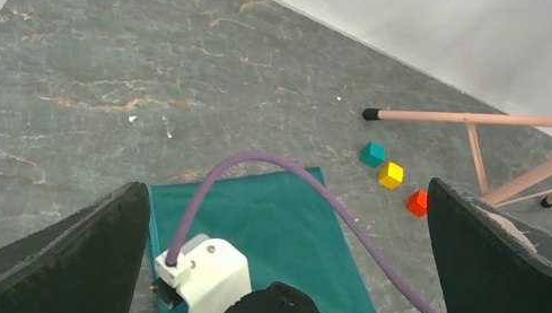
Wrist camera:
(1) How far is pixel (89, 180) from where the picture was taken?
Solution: approx. 0.526 meters
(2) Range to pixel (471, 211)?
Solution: approx. 0.114 meters
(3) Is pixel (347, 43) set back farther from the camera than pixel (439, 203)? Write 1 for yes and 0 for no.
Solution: 1
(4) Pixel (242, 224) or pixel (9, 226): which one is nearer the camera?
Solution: pixel (9, 226)
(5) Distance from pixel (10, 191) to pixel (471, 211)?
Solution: approx. 0.482 meters
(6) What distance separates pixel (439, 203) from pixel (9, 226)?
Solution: approx. 0.453 meters
